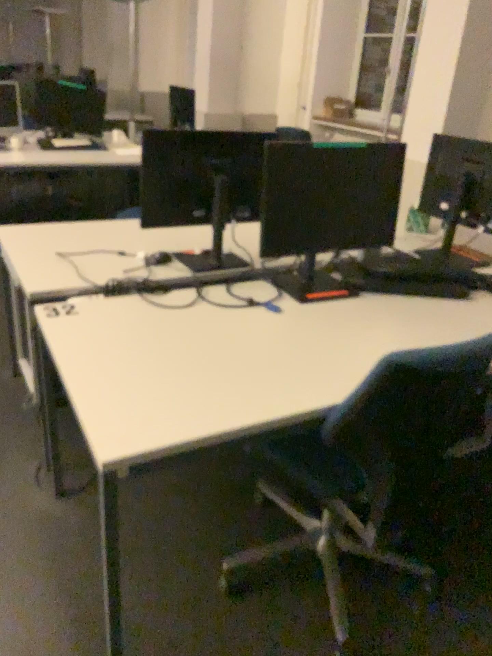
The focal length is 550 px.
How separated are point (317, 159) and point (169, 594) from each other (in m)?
1.42

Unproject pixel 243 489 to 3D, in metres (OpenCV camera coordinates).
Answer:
(-0.01, 0.64, 2.09)

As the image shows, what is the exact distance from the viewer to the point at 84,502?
6.36 ft

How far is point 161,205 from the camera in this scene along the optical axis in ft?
6.72

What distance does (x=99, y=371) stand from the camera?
1.37 m

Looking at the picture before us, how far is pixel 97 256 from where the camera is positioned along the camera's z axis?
2156 mm

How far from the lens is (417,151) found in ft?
11.7

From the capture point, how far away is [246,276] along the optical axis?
2.08 meters

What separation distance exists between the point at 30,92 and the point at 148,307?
3.28m

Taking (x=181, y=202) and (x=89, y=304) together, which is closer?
(x=89, y=304)

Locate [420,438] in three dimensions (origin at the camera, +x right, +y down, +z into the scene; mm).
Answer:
(426, 285, 1347)

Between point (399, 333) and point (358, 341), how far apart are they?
155 mm

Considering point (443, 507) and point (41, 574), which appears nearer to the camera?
point (41, 574)

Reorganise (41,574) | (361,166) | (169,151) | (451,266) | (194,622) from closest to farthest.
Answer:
(194,622) → (41,574) → (361,166) → (169,151) → (451,266)

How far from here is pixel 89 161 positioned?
4.22 metres

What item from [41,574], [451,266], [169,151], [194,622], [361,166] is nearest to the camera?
[194,622]

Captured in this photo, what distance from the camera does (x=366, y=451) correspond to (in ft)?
4.40

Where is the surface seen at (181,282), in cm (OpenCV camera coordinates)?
(-23, -14, 198)

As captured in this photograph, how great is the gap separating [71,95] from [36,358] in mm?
3151

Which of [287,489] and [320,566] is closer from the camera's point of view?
[320,566]

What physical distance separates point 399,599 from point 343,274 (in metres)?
1.12

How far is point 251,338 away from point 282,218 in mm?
442

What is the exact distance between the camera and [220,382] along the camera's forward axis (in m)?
1.38
